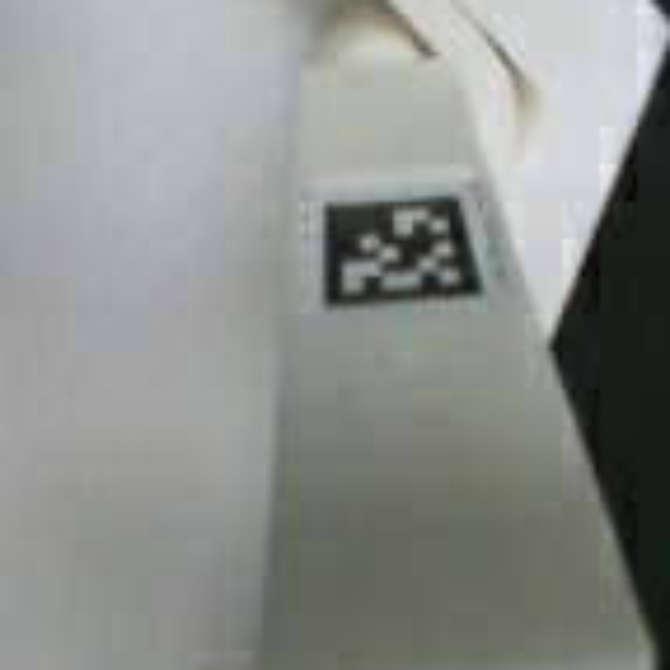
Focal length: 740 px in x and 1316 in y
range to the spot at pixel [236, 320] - 190 mm
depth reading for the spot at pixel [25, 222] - 183 mm
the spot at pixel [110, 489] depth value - 199 mm
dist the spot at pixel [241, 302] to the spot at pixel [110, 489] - 46 mm
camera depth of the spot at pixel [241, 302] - 189 mm
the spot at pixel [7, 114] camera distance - 178 mm
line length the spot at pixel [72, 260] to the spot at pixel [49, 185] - 11 mm
